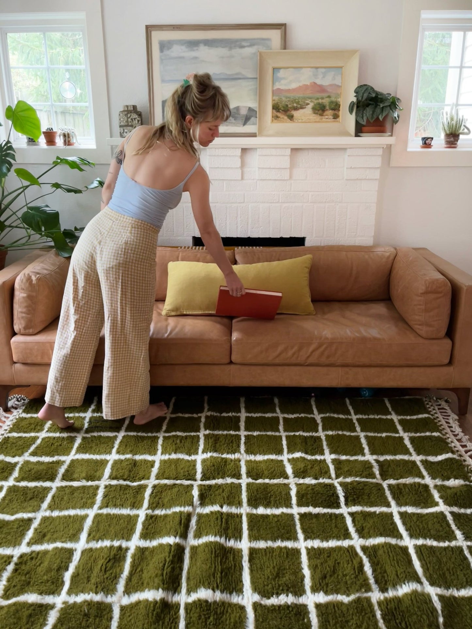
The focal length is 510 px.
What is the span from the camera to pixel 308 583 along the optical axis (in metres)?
1.54

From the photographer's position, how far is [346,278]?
2.97m

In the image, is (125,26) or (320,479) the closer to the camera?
(320,479)

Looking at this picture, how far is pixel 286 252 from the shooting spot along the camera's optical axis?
299 centimetres

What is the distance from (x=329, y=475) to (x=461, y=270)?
1.31 meters

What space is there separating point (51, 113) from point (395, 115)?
7.17ft

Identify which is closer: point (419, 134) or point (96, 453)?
point (96, 453)

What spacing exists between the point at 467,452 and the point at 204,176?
5.28 ft

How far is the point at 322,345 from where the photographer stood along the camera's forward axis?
2445 mm

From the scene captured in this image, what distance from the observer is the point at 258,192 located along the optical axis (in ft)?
10.7

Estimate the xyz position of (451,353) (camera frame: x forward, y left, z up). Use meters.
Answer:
(2.47, -1.03, -0.19)

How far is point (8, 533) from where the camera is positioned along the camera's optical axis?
1.73 meters

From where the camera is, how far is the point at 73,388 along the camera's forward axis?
230 centimetres

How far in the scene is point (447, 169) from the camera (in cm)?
324

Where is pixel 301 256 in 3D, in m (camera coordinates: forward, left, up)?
(2.98, -0.38, 0.34)

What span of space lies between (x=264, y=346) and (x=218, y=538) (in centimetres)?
96

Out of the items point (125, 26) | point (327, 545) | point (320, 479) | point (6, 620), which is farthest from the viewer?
point (125, 26)

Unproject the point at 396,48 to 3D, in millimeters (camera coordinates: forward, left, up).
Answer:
(3047, -952, 1578)

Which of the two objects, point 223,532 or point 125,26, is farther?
point 125,26

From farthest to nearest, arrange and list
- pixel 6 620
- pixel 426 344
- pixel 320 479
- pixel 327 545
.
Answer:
pixel 426 344, pixel 320 479, pixel 327 545, pixel 6 620

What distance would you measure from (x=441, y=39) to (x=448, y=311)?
188 centimetres

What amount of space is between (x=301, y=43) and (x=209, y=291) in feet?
5.33

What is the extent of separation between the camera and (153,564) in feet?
5.22
